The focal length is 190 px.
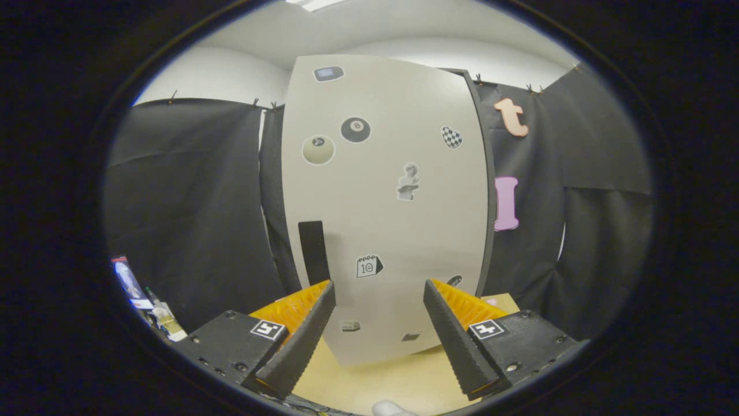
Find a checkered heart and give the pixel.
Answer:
(451,137)

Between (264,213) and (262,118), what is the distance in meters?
0.748

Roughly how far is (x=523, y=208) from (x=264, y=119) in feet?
5.475

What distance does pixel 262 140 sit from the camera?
0.957m

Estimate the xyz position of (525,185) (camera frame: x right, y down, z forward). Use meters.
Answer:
(0.766, -0.177, 0.724)

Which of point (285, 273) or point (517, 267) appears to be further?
point (285, 273)

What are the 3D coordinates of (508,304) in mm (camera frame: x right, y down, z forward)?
(641, 487, 640)

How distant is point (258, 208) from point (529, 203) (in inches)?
58.45

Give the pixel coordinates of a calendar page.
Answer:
[368,266]

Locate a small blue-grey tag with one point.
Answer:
[328,73]

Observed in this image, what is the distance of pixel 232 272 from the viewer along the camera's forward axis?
791 millimetres

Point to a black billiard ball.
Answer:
(355, 129)

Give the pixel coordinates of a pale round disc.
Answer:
(318,149)

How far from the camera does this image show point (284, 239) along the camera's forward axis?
3.254ft

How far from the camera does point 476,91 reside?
0.913 ft

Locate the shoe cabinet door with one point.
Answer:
[404, 231]

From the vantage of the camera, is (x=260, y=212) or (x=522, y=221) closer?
(x=522, y=221)

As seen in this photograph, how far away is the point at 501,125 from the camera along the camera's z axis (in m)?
0.698

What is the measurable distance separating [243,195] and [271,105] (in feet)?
2.490

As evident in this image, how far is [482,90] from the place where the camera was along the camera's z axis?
690 mm

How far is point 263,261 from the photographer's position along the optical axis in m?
0.947

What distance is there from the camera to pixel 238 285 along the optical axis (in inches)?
31.70
